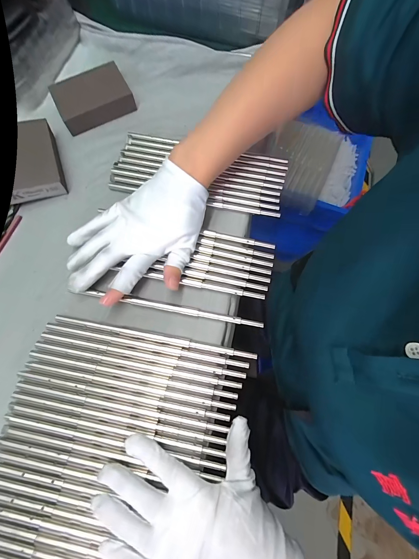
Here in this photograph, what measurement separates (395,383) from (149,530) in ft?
0.707

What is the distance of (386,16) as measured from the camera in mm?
182

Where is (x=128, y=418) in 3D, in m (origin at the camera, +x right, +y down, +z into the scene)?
(-0.077, 0.132, 0.242)

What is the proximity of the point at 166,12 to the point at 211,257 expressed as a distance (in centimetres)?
38.7

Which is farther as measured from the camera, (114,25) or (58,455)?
(114,25)

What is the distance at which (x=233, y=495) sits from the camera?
0.209 metres

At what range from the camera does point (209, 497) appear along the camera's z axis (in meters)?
0.206

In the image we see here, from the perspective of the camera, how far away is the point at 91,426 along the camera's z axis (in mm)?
241

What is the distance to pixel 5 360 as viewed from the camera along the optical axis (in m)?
0.261

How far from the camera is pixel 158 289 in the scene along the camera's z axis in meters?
0.287

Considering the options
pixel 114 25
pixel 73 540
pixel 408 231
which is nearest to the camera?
pixel 408 231

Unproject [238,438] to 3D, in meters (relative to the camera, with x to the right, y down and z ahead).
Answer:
(0.026, 0.141, 0.226)

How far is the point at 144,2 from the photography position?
1.235 feet

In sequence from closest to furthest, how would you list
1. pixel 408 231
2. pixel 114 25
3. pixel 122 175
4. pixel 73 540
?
pixel 408 231
pixel 73 540
pixel 122 175
pixel 114 25

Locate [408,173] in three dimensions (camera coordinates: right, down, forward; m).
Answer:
(0.133, -0.070, 0.170)

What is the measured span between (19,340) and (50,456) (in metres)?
0.116

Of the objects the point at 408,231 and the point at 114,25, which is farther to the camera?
the point at 114,25

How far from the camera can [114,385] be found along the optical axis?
25.1 centimetres

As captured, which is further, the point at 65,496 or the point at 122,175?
the point at 122,175

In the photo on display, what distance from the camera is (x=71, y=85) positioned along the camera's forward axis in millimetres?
338

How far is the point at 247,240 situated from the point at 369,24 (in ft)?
0.633

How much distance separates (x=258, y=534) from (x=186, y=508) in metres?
0.057

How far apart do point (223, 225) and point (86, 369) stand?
8.55 inches
